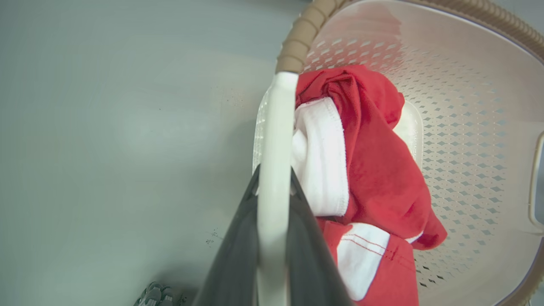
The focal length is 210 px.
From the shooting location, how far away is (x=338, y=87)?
0.486ft

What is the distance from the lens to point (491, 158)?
0.20 m

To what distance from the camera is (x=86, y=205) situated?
0.711 ft

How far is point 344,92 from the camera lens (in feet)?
0.48

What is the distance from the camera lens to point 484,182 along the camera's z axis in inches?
8.18

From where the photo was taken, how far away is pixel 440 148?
23.9cm

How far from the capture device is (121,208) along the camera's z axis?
224 mm

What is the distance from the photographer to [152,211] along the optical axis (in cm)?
23.3
